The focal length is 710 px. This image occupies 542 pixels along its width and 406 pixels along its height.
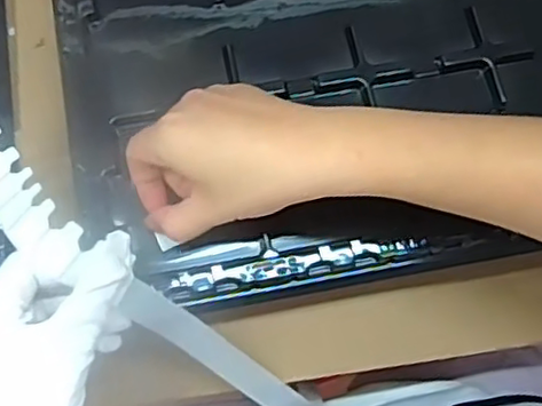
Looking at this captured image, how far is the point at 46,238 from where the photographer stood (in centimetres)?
36.4

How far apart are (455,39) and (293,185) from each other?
0.186 m

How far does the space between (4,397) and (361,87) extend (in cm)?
26.8

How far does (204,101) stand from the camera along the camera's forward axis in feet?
1.222

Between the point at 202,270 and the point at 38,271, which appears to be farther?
the point at 202,270

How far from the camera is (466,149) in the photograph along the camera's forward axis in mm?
343

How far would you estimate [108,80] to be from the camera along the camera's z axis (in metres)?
0.441

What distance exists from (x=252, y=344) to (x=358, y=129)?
0.192 metres

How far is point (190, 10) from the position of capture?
1.499 feet

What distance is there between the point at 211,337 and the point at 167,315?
0.037m

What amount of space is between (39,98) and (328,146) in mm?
258

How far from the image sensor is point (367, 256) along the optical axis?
1.391ft

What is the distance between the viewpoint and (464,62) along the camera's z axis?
45.6 centimetres

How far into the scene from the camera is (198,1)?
458 mm

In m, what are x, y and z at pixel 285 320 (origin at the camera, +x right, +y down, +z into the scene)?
(0.009, 0.077, 0.485)

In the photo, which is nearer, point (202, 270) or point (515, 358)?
point (202, 270)

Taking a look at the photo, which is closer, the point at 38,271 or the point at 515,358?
the point at 38,271

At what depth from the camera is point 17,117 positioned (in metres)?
0.505

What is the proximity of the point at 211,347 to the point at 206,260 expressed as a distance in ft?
0.177

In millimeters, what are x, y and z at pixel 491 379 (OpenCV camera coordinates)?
(173, 137, 590)

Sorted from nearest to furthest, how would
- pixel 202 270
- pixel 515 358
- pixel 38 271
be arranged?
pixel 38 271, pixel 202 270, pixel 515 358

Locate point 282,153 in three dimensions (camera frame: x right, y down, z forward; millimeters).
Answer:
(5, -25, 349)

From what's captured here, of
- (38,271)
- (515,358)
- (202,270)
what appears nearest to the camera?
(38,271)
